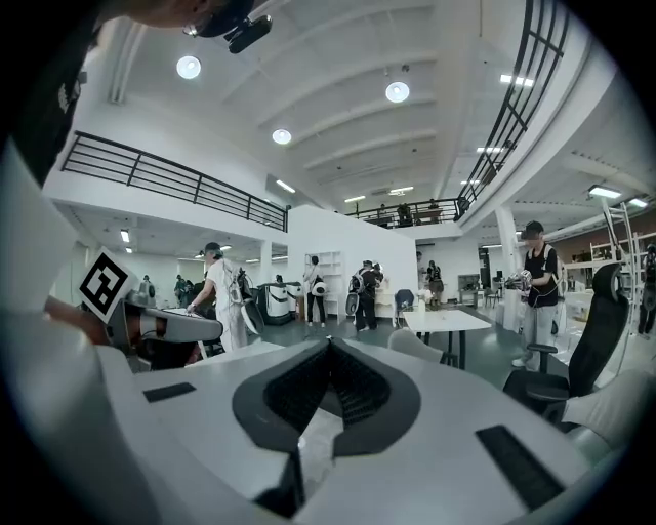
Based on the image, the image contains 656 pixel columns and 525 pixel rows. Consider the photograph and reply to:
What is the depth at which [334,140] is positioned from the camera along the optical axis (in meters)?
5.085

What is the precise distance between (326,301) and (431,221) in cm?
464.7

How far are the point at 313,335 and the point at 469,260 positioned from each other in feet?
20.001

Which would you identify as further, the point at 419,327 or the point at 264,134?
the point at 264,134

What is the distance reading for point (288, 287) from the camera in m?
4.292

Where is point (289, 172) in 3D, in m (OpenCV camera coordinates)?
(-1.768, -3.828, 5.884)

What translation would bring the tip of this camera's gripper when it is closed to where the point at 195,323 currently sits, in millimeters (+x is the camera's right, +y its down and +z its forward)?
(-160, 21, 41)

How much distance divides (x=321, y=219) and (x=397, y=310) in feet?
10.884

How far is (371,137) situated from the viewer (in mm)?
4826

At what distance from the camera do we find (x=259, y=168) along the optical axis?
471.9 cm

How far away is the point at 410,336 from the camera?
1.010 metres

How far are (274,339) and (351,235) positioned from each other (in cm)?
320.6

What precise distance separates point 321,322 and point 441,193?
7.661 metres

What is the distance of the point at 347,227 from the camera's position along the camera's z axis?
430.4 centimetres

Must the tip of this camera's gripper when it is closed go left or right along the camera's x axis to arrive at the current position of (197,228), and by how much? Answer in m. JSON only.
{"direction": "left", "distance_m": 3.304}

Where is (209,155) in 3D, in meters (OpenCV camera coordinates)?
(-3.367, -2.990, 3.105)

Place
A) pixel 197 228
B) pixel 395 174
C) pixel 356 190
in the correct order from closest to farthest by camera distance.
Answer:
pixel 197 228 → pixel 395 174 → pixel 356 190

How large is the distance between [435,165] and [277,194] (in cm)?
733.7

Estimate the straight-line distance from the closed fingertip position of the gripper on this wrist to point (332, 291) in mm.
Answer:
4279

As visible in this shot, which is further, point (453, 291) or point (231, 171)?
point (453, 291)

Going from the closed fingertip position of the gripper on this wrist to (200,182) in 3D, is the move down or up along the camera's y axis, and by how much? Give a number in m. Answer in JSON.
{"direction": "up", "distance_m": 2.043}

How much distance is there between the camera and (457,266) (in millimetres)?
4932

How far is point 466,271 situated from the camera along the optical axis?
4.770 metres

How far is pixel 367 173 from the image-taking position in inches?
260.66

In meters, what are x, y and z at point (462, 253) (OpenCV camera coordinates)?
(4.994, -0.368, 4.865)

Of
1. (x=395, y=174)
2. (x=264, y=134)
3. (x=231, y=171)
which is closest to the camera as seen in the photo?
(x=231, y=171)

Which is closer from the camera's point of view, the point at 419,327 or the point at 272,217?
the point at 419,327
